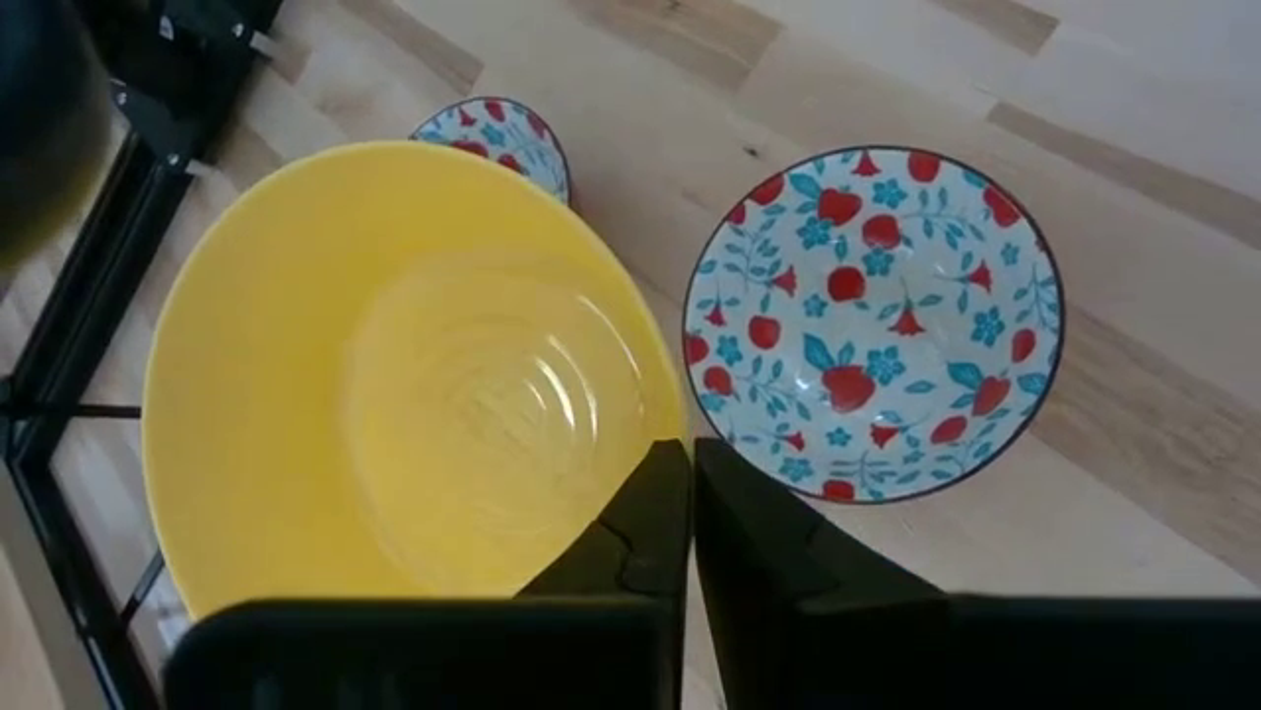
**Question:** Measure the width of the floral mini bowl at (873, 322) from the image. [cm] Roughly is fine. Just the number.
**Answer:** 12

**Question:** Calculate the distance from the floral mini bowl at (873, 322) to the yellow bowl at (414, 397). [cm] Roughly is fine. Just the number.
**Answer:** 18

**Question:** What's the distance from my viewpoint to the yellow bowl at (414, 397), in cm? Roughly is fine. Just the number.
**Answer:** 16

